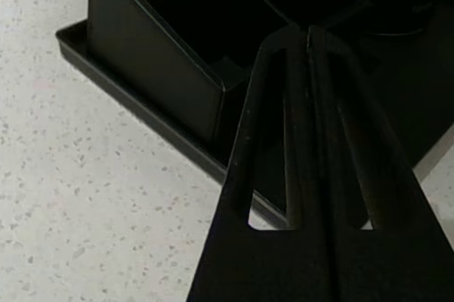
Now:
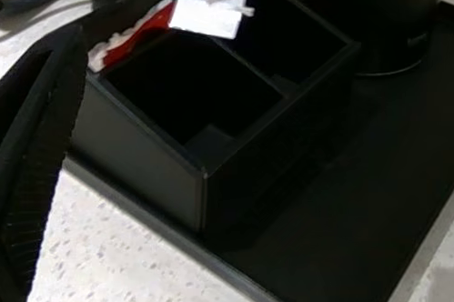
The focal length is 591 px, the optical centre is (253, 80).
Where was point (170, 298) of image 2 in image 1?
[177, 197]
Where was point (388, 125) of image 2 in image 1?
[386, 79]
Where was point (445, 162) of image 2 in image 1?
[433, 117]
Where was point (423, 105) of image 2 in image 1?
[420, 67]
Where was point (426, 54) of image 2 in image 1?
[428, 23]
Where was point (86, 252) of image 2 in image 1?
[106, 149]
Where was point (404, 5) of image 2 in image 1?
out of view
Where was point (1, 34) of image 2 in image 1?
out of view
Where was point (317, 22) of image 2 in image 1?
out of view
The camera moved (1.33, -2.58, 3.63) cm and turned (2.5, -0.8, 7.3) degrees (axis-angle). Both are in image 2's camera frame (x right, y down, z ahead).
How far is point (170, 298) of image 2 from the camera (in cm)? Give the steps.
Same point in image 1: (177, 197)
Lens distortion: small
Without the rotation = (177, 197) rotated by (-2.5, 0.8, -7.3) degrees = (202, 232)
Disparity in y = 232 - 298 = -66 px
Pixels from centre = 232 - 80 = 152 px
Depth = (focal length * move down - pixels from centre * move ahead) / disparity = (591 * (-2.58) - 152 * 3.63) / (-66) = (-1524.78 - 551.76) / (-66) = -2076.54 / (-66) = 31.5 cm
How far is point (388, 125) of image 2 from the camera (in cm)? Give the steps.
Same point in image 1: (386, 79)
Lens distortion: small
Without the rotation = (386, 79) rotated by (-2.5, 0.8, -7.3) degrees = (395, 87)
Disparity in y = 87 - 125 = -38 px
Pixels from centre = 87 - 80 = 7 px
Depth = (focal length * move down - pixels from centre * move ahead) / disparity = (591 * (-2.58) - 7 * 3.63) / (-38) = (-1524.78 - 25.41) / (-38) = -1550.19 / (-38) = 40.8 cm
